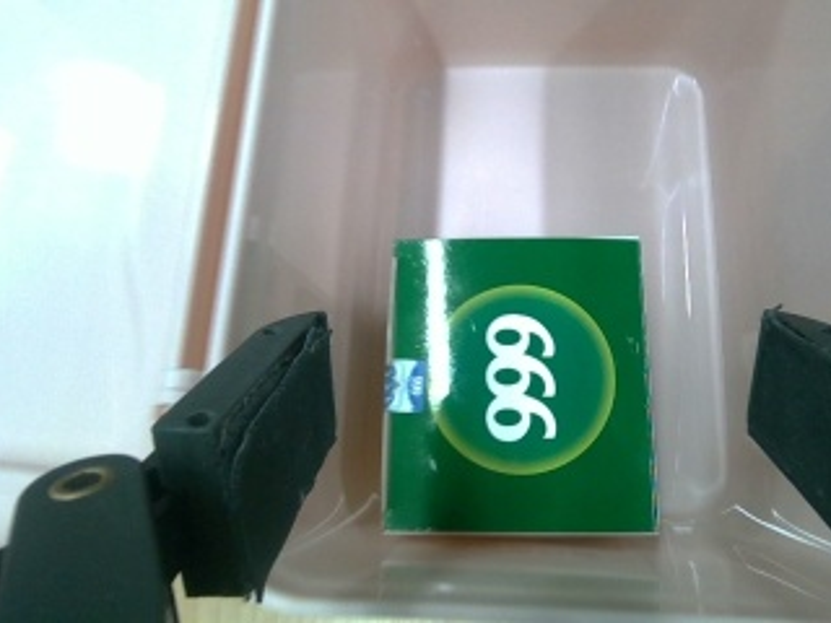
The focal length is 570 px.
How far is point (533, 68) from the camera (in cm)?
27.0
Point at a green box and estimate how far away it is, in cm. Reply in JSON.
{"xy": [518, 450], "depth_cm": 15.5}
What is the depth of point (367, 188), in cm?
21.0
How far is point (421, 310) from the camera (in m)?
0.165
